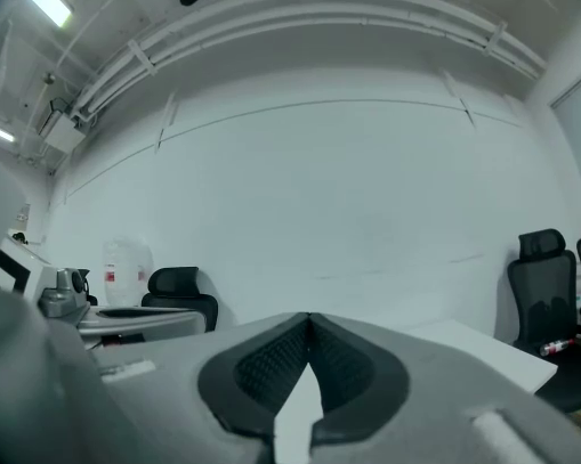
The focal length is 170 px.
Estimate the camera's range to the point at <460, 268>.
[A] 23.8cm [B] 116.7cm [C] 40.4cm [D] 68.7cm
[D]
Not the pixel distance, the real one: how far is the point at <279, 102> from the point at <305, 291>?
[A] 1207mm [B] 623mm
[A]
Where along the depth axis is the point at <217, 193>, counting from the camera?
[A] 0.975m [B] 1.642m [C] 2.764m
[A]
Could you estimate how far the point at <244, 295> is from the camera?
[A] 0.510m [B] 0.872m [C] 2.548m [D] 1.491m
[B]
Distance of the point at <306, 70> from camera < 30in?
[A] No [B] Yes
[A]
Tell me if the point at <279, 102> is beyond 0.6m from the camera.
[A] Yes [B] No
[A]
